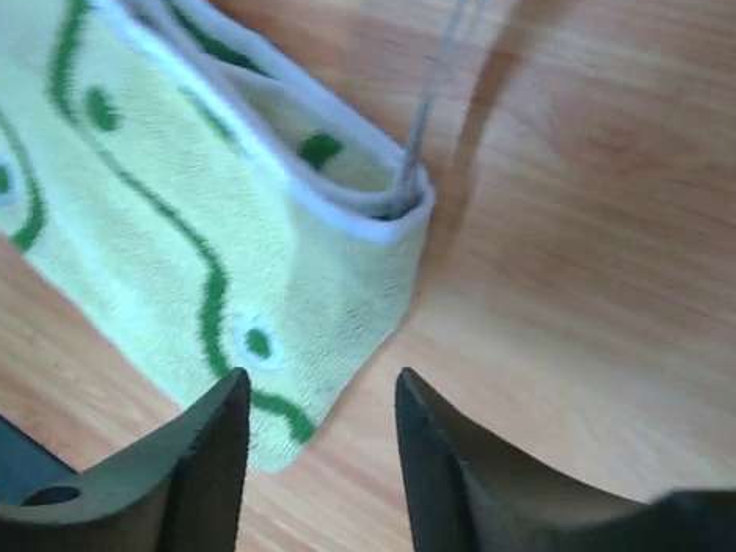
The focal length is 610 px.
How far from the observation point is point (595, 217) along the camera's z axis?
0.135 metres

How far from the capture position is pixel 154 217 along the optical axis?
17.9 centimetres

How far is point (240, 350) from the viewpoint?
0.188 metres

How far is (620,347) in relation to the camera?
5.67 inches

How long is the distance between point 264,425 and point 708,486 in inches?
4.98

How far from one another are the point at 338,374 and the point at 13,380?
0.242 m

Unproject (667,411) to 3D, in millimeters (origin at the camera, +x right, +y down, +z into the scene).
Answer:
(70, 32, 145)

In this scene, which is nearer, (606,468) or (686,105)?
(686,105)

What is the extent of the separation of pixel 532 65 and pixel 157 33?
8.7 cm

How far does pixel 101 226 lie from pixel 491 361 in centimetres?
12.7

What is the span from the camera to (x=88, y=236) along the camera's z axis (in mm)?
194

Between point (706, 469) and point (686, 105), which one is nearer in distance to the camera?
point (686, 105)

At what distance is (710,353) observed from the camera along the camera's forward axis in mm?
135

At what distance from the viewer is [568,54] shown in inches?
4.90

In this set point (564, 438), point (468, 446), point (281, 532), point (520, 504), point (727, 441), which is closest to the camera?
point (520, 504)

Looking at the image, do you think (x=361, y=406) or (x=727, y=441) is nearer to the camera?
(x=727, y=441)

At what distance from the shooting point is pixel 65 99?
16.9cm

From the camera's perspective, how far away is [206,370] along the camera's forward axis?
0.200 metres

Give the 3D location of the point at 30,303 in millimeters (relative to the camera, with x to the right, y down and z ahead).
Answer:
(-160, 13, 277)

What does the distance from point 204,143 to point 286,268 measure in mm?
39

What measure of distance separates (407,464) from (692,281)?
0.071 meters

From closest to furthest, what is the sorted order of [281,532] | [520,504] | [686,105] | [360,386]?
[520,504] → [686,105] → [360,386] → [281,532]

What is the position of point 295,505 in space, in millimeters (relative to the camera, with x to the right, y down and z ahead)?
(-29, 92, 238)
